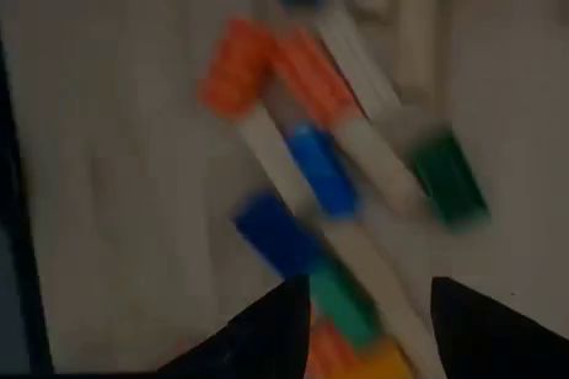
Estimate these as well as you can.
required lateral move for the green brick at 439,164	right
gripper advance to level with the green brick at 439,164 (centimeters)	19
